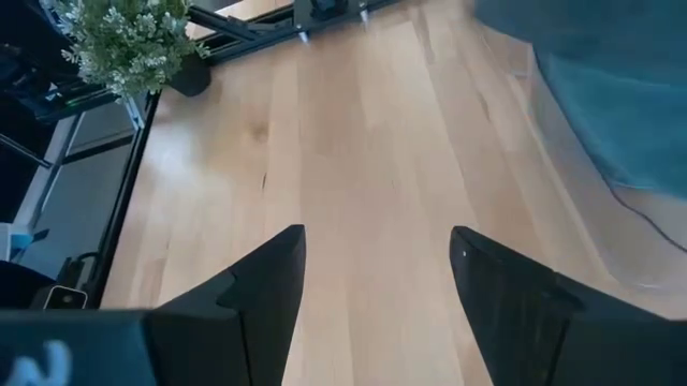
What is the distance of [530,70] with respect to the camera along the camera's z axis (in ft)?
1.341

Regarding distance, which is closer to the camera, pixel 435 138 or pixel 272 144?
pixel 435 138

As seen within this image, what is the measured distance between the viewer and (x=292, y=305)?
0.295 feet

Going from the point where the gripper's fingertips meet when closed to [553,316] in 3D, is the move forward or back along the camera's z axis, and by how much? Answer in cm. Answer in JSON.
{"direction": "back", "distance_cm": 4.9}

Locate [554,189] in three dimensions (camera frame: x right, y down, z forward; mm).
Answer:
(206, -3, 335)

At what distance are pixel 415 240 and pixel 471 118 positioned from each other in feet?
0.536

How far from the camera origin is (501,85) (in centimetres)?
41.4

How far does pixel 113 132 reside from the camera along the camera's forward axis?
228.0cm

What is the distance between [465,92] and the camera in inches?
16.77

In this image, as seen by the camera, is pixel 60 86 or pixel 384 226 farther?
pixel 60 86

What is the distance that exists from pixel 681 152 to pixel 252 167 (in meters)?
0.423

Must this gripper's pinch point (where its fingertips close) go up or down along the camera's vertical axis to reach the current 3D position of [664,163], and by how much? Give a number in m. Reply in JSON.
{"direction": "up", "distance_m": 0.037}

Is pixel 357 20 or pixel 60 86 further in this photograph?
pixel 60 86

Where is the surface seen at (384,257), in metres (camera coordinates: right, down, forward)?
(0.044, 0.066, 0.355)

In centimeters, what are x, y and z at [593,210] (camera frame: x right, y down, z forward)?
(22.9, 1.6, 31.5)

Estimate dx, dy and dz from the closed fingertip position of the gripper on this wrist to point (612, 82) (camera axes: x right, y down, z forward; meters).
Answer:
(0.158, -0.088, 0.106)

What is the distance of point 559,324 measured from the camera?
59 millimetres

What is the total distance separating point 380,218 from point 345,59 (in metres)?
0.277

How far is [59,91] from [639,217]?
38.21 inches

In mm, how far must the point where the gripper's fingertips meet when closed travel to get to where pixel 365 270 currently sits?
253

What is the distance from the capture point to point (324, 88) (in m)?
0.510

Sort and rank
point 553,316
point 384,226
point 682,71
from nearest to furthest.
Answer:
point 553,316 → point 682,71 → point 384,226

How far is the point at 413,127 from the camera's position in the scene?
42.5cm

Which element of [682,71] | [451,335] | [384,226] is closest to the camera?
[682,71]

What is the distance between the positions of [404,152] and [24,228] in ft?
4.749

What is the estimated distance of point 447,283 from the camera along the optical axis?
0.324 metres

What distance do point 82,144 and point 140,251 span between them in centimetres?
242.9
